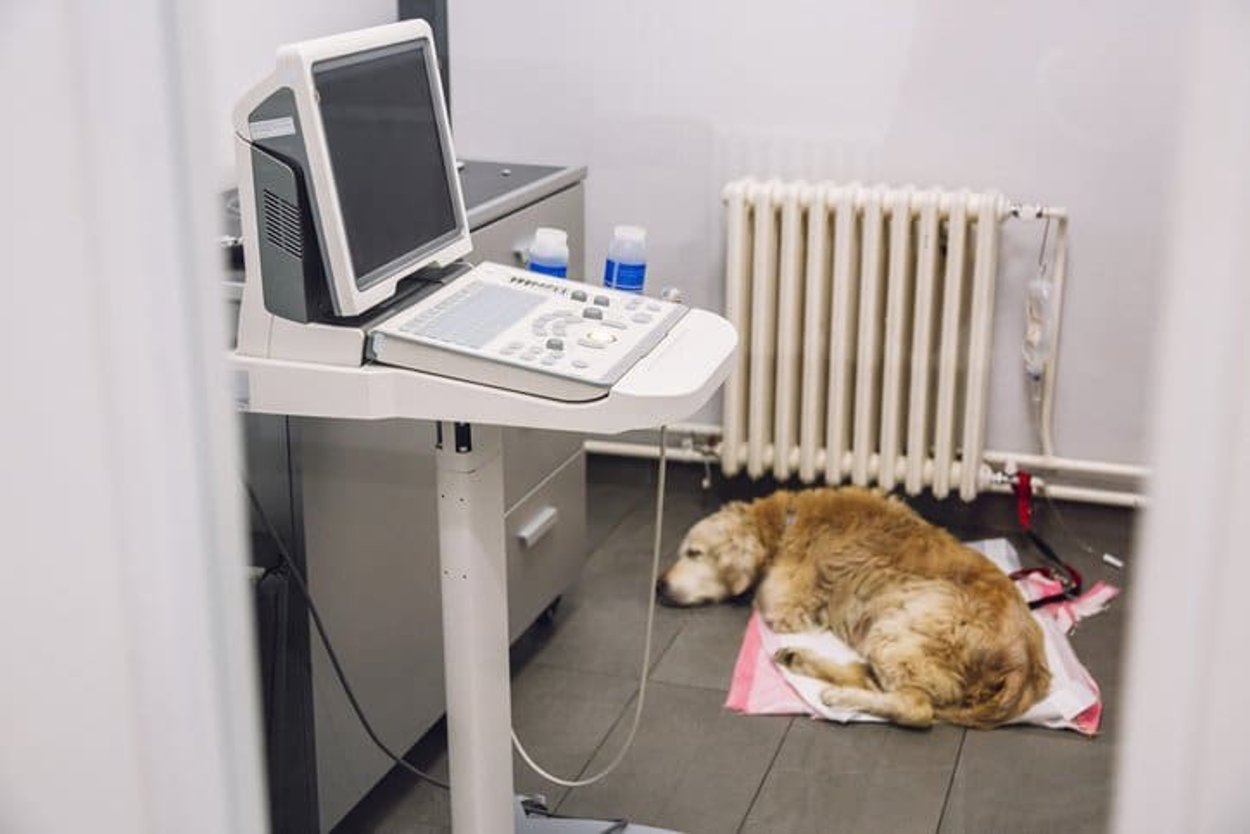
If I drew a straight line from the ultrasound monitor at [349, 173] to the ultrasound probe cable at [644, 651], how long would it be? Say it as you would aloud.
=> one hundred twenty-three centimetres
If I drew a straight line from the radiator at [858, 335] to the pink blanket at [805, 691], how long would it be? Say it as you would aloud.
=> seventy-nine centimetres
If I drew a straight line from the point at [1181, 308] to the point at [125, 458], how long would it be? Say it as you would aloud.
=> one hundred four centimetres
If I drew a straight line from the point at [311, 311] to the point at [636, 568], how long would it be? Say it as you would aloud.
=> one hundred thirty-seven centimetres
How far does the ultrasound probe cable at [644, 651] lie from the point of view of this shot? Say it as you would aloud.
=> three hundred eighty-three centimetres
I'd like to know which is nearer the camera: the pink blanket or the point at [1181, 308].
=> the point at [1181, 308]
